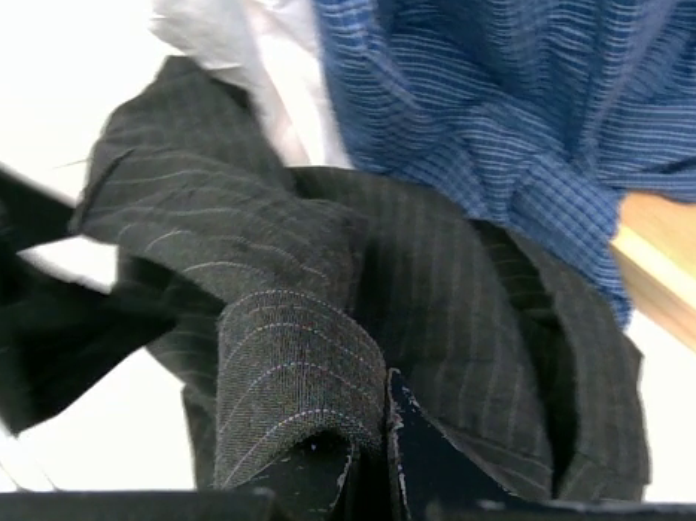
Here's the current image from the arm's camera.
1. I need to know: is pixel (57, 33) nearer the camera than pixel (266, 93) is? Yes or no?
no
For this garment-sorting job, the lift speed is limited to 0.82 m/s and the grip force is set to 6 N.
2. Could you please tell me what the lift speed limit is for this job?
The lift speed is limited to 0.82 m/s.
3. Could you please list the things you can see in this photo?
I can see a dark pinstriped garment, a blue garment with white lines, some pale crinkled material, a piece of light wood and parts of what looks like a black gripper.
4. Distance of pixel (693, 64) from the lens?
roughly 410 millimeters
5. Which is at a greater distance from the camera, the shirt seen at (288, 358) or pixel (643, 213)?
pixel (643, 213)
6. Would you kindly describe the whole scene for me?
A dark fabric with thin pale stripes lies bunched and folded across the middle of the view, with part of it raised close to the camera. A blue fabric with white lines is crumpled at the upper right, beside some light wood and pale crinkled material. The surface behind them is bright white, and black parts show at the left and bottom edges.
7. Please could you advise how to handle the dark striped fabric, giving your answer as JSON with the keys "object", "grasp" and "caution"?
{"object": "dark striped fabric", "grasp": "pinch a raised fold gently and lift slowly", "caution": "avoid catching the blue fabric next to it"}
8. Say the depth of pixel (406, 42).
roughly 405 millimeters
